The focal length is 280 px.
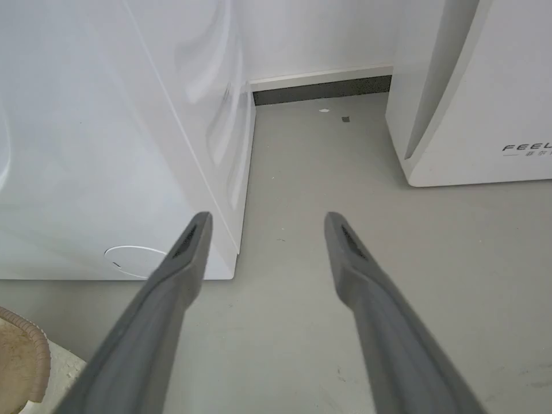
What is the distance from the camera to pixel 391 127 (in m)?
0.565

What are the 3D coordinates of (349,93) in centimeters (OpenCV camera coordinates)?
(18.7, -28.8, 72.1)

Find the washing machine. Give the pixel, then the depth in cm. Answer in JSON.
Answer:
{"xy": [68, 144], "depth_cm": 21.8}

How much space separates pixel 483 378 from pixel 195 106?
0.468m

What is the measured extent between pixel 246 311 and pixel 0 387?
30.7 cm

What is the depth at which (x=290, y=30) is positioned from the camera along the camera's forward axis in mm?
612

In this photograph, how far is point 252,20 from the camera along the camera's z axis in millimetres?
600

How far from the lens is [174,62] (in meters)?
0.263

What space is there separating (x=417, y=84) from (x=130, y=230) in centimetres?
44.0

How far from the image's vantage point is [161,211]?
290 millimetres

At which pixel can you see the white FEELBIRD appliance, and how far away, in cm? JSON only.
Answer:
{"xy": [517, 85], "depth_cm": 33.6}

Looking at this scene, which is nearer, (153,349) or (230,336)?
(153,349)

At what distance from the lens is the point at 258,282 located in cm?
45.6

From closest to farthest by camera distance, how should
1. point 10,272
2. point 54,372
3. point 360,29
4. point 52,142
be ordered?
point 52,142, point 54,372, point 10,272, point 360,29

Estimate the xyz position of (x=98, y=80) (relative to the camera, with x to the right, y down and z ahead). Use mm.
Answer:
(-116, -82, 176)

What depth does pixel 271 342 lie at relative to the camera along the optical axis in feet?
1.302

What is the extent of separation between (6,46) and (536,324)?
1.965ft

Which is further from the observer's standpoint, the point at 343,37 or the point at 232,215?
the point at 343,37

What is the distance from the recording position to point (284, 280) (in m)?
0.451
